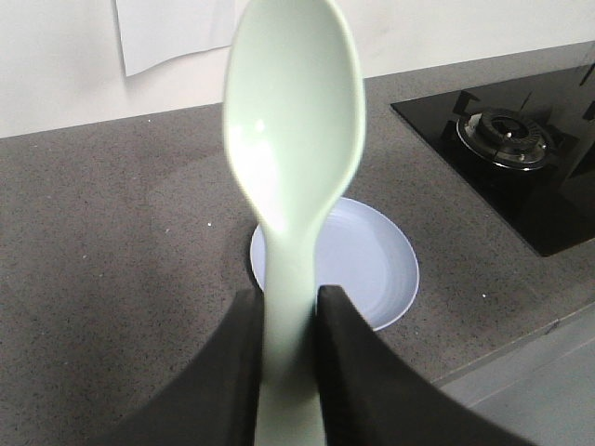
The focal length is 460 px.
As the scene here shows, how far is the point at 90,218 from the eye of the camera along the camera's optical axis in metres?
0.634

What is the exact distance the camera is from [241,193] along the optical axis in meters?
0.699

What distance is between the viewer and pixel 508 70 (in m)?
1.073

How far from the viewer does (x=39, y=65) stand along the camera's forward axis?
2.217 ft

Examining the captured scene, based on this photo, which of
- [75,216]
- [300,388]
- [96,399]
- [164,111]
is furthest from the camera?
[164,111]

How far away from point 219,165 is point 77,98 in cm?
24.7

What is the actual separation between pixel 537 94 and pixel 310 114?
1.043 metres

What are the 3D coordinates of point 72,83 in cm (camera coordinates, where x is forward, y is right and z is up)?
(71.5, -32.7, 17.9)

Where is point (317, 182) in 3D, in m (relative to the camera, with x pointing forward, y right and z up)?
(0.131, 0.009, 0.005)

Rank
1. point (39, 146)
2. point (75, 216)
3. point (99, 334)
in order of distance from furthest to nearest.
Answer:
point (39, 146)
point (75, 216)
point (99, 334)

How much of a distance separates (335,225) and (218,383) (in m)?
0.594

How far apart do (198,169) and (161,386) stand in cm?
33.9

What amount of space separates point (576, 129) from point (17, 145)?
101.2 cm

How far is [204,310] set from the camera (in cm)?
55.8

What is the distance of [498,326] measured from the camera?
23.23 inches

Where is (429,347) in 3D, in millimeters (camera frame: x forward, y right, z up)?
(559, 172, -177)

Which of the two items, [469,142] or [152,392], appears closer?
[152,392]

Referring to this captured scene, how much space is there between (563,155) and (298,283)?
2.953ft

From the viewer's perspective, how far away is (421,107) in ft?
3.003

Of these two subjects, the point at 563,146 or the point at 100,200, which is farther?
the point at 563,146

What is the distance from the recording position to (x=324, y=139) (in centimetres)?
13.4

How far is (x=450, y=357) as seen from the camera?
0.553 m
